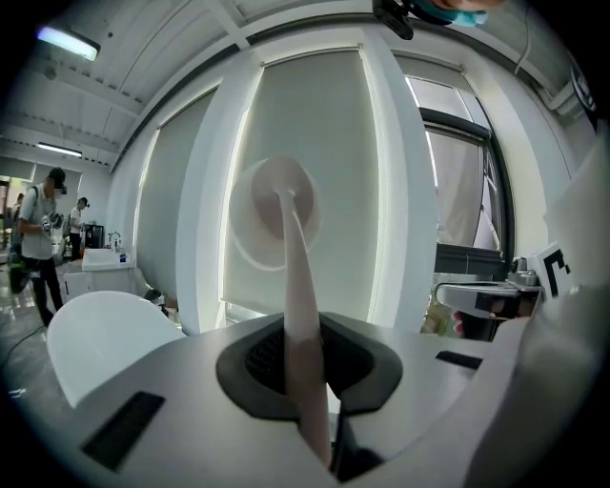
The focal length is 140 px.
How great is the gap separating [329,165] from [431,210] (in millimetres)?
473

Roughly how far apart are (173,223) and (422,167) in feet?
5.158

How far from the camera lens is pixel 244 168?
2.479ft

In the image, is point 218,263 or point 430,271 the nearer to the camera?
point 430,271

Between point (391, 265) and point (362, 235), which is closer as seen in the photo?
point (391, 265)

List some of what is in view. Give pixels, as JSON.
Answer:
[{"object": "handle", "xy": [302, 314]}, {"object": "person", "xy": [40, 237]}]

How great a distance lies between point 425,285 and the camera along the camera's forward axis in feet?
1.137

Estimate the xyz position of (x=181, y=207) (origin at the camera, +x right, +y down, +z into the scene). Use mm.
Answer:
(-707, -206, 670)

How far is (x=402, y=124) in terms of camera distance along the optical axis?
0.364m

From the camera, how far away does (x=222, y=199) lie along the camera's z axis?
2.495ft

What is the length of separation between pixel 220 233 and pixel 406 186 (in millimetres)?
915

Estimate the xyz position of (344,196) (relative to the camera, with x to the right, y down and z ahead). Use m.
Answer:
(0.180, -0.207, 0.614)

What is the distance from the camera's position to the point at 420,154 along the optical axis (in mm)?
355

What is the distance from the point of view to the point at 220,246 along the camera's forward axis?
78.4 cm

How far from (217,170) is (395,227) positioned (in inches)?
35.50

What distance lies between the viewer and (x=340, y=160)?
0.615 metres

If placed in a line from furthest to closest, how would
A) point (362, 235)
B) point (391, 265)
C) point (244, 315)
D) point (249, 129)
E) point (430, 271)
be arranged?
1. point (244, 315)
2. point (249, 129)
3. point (362, 235)
4. point (391, 265)
5. point (430, 271)

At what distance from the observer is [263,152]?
0.724 meters
